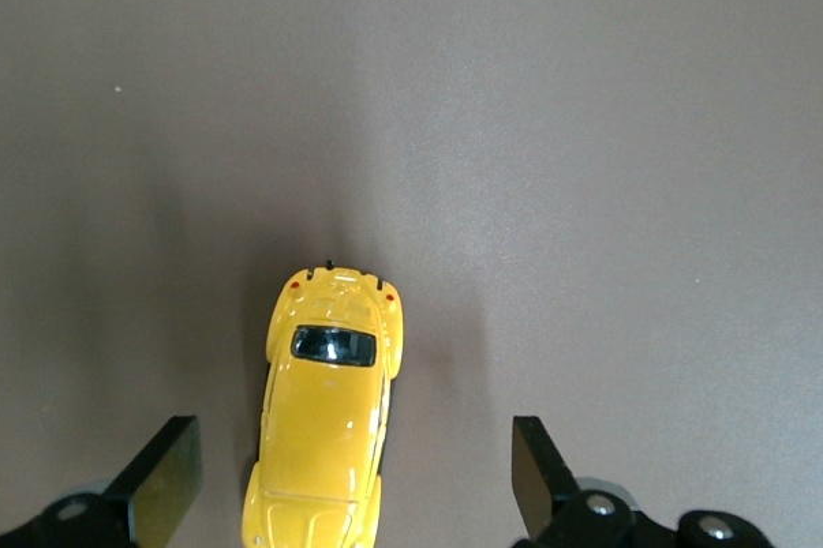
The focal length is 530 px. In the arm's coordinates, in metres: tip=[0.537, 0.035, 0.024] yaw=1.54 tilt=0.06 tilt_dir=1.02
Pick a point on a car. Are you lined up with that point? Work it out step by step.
Car: pixel (325, 417)
Spot straight below the gripper: (357, 426)
Gap right in the picture ≈ -0.010 m
Gap up in the picture ≈ 0.005 m
Picture right, in the arm's axes = (cos(yaw), sin(yaw)) = (cos(1.54), sin(1.54)) = (0.031, 1.000)
Picture up, in the arm's axes = (-sin(yaw), cos(yaw)) = (-1.000, 0.031)
Move = gap right × picture right + gap up × picture up = -0.010 × (0.031, 1.000) + 0.005 × (-1.000, 0.031) = (-0.005, -0.010) m
Goal = tip + move = (0.537, 0.035) + (-0.005, -0.010) = (0.532, 0.025) m
Length of the move = √((-0.005)² + (-0.010)²) = 0.011 m
Lined up (within 0.02 m)? 0.011 < 0.02, so yes
